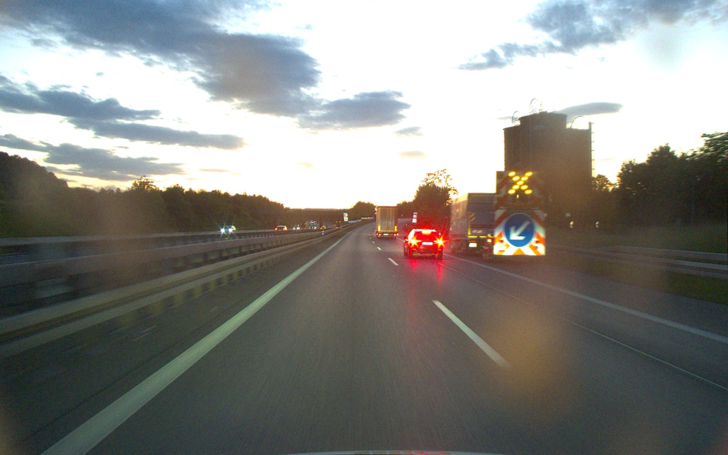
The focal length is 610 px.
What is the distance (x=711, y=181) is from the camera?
6709 cm

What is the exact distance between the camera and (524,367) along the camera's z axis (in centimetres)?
679

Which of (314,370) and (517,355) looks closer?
(314,370)

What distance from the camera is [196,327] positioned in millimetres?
9240

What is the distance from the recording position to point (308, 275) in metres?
19.3

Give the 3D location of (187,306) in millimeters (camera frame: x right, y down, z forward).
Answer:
(-3396, 1478, 11404)

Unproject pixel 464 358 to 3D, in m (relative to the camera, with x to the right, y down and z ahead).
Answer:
(1.11, 1.52, 7.24)

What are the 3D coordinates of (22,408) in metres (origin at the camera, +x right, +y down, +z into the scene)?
(-2.94, 1.49, 5.18)

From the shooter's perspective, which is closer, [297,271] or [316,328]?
[316,328]

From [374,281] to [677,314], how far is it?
27.4ft

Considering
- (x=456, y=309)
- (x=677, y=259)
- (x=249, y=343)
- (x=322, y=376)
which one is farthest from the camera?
(x=677, y=259)

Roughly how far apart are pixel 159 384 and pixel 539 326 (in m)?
6.05

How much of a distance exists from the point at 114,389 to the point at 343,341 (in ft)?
10.5

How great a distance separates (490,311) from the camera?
11.3 metres

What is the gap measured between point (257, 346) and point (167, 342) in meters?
1.25

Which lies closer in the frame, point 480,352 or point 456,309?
point 480,352

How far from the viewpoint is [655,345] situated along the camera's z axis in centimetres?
812

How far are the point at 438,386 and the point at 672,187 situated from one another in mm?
76406

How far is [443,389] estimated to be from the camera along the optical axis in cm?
580

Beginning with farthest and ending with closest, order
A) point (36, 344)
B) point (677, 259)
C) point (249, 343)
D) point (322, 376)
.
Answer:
1. point (677, 259)
2. point (249, 343)
3. point (322, 376)
4. point (36, 344)

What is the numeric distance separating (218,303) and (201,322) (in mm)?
2324

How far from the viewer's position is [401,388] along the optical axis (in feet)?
19.5

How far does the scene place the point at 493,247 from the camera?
27.5m
